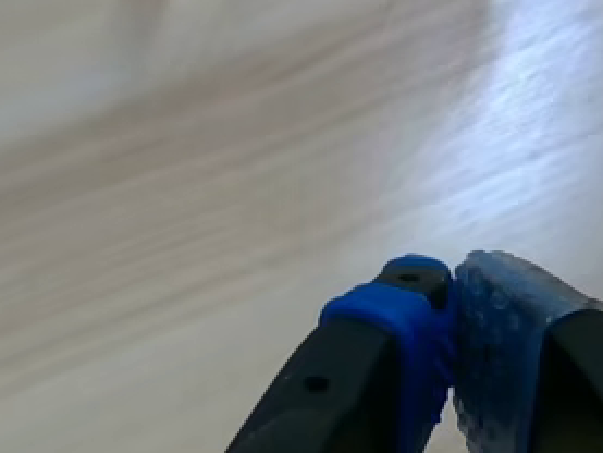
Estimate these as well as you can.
<question>Looking at this photo, what's the depth of point (140, 325)? Report lengths in cm. Digits only.</question>
<answer>25.6</answer>
<question>Looking at this photo, what's the depth of point (273, 199)? Report lengths in cm. Digits only.</question>
<answer>26.8</answer>
<question>Looking at this photo, what's the depth of point (177, 40)? Report lengths in cm. Digits only.</question>
<answer>29.6</answer>
<question>Looking at this photo, what's the depth of point (186, 351)? Report lengths in cm. Digits only.</question>
<answer>25.1</answer>
<question>Looking at this photo, what's the depth of point (181, 279)? Report lengths in cm. Digits only.</question>
<answer>26.1</answer>
<question>Looking at this photo, what's the depth of point (175, 364)? Report lengths in cm. Digits only.</question>
<answer>25.0</answer>
